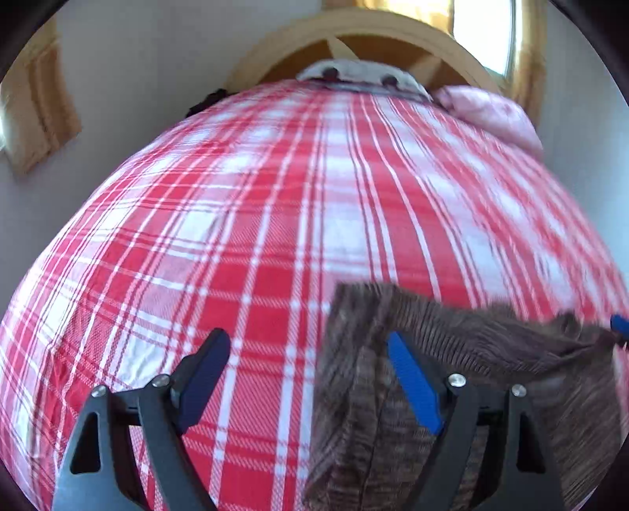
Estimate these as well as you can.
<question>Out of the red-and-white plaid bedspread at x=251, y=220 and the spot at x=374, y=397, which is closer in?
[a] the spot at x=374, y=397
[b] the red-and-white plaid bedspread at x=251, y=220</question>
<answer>a</answer>
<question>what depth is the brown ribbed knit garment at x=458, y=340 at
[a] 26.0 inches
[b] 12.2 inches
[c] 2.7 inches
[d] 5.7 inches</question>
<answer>d</answer>
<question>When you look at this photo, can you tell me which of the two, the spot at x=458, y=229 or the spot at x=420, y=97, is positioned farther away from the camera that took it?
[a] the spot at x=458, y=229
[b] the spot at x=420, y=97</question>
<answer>b</answer>
